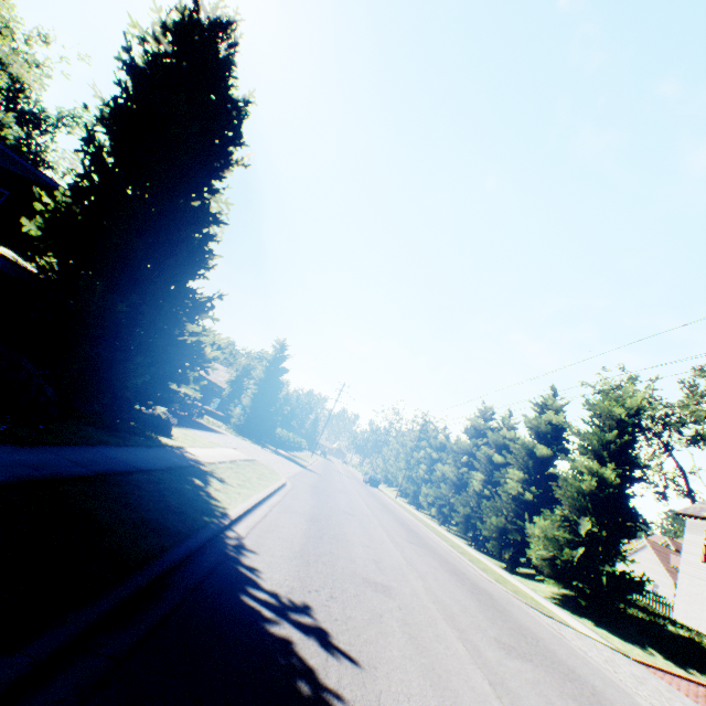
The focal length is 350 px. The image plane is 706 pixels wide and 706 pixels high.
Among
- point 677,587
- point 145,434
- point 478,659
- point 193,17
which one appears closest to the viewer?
point 478,659

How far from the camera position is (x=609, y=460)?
17.0 m

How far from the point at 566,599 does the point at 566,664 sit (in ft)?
36.9

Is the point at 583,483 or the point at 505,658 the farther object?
the point at 583,483

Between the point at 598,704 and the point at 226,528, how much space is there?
6886mm

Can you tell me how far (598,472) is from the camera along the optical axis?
1625cm

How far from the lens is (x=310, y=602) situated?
4809 millimetres

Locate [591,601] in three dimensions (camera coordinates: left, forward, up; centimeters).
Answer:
(-1057, 1562, -1101)

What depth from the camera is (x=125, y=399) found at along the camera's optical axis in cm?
1023

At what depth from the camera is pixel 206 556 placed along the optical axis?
189 inches

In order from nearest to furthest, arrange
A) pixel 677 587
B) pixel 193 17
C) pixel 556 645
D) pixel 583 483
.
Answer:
pixel 556 645, pixel 193 17, pixel 583 483, pixel 677 587

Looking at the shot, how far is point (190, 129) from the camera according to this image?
12.4 metres

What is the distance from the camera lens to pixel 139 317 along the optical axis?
1114 centimetres

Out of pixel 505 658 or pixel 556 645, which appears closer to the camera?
pixel 505 658

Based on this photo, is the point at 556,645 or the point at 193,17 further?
the point at 193,17

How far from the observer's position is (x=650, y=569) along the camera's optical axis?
48.8 metres

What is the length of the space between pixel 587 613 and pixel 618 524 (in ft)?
13.2

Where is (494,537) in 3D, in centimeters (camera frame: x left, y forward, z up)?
(-902, 2247, -1176)

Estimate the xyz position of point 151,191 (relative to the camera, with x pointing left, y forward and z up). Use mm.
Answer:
(5529, 9695, 4439)

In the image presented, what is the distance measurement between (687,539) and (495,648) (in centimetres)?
2423

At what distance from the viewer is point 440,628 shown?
6090 millimetres

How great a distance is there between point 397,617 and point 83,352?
346 inches

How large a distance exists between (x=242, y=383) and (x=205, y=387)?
22443mm
